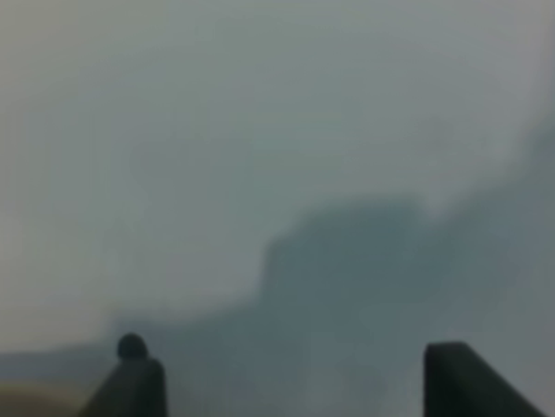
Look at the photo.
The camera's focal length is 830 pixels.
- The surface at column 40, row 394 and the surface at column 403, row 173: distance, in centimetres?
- The distance is about 8.8 centimetres.
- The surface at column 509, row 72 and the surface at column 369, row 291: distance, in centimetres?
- The distance is about 5.7 centimetres.
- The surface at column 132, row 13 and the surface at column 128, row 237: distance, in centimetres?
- The distance is about 5.0 centimetres.
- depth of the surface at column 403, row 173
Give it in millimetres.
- About 178 millimetres.
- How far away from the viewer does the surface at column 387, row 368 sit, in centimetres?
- About 17.2 centimetres from the camera.
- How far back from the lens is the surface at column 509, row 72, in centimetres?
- The camera is 18.2 centimetres from the surface at column 509, row 72.
